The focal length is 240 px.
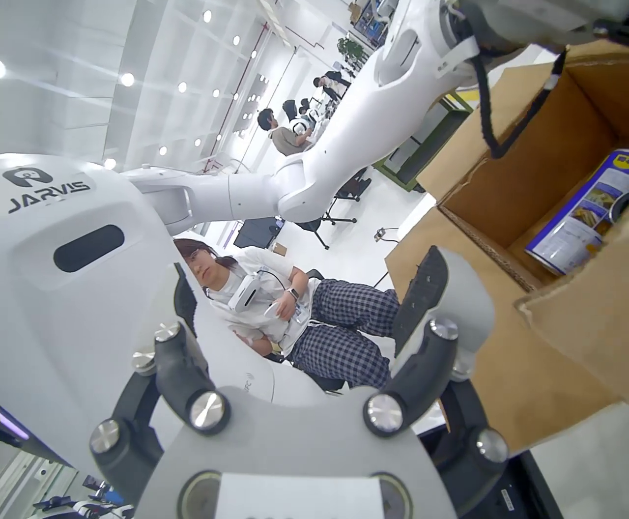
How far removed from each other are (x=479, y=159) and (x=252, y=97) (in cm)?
656.4

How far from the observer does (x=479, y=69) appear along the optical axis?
15.1 centimetres

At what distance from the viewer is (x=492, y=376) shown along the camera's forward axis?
179 mm

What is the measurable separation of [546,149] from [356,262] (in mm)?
1955

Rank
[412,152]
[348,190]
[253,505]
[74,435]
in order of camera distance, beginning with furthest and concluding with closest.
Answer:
[348,190] > [412,152] > [74,435] > [253,505]

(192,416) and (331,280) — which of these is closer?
(192,416)

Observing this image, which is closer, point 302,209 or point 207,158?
point 302,209

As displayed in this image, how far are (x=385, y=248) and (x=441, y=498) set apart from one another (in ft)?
6.485

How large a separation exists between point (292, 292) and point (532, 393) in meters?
0.893

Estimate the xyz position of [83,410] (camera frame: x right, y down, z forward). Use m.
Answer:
(-0.184, 0.132, 0.176)

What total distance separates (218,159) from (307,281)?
5918 mm

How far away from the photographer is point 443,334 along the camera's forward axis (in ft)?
0.233

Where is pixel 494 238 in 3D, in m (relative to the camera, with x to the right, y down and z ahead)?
(0.316, -0.019, 0.378)

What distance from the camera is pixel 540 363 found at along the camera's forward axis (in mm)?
156

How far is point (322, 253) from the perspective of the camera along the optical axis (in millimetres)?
3126

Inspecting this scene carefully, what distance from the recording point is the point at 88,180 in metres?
0.230

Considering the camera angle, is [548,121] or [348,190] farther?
[348,190]

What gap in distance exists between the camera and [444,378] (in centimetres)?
6.4

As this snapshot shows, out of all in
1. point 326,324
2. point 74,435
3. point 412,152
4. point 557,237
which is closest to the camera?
point 74,435

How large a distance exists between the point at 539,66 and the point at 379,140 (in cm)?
27.0

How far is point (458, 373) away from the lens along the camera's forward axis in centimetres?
7.2

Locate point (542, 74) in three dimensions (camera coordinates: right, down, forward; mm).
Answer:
(310, -231, 268)

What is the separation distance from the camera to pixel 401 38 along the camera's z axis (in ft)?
0.635
